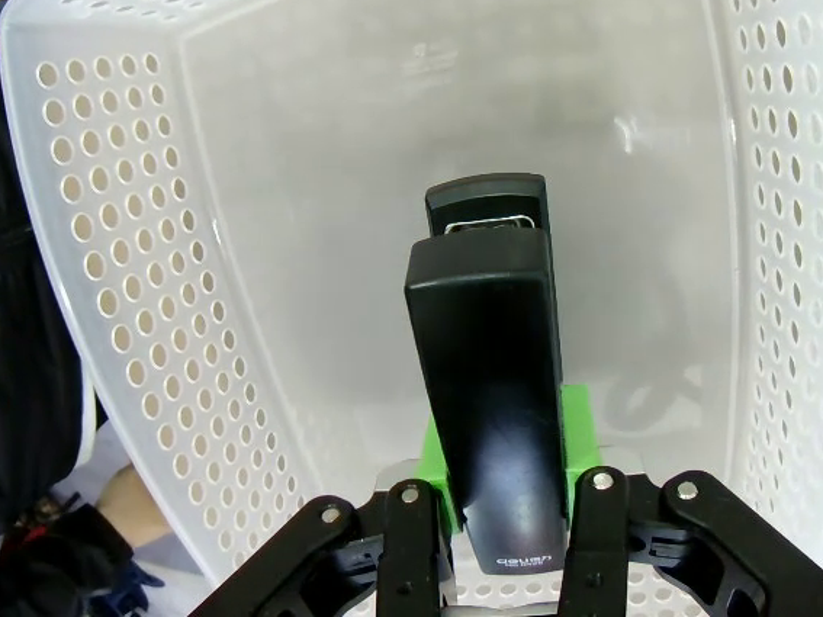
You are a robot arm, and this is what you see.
Estimate the black stapler's real width, not how big it looks in the image.
27 mm
What's the distance to the black stapler from the camera position?
106 mm
